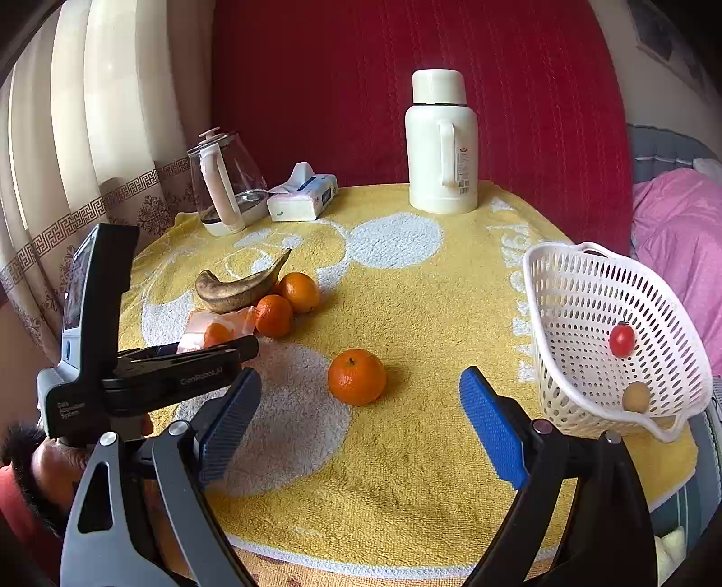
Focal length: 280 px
### Depth reading at point (277, 332)?
23.9 centimeters

### Calculate the distance from point (417, 510) to point (319, 247).
32.3 centimeters

### For point (417, 510) and point (283, 175), which is farther from the camera?
point (283, 175)

### Does point (274, 257) fall at a range of less than 70 centimeters from the camera? Yes or no?
yes

### How far does the camera sit from point (319, 247)?
36.9 centimeters

### the depth at point (253, 319)?
21.9 centimeters

### What distance is point (502, 493) from the camera at?
11.7 centimeters

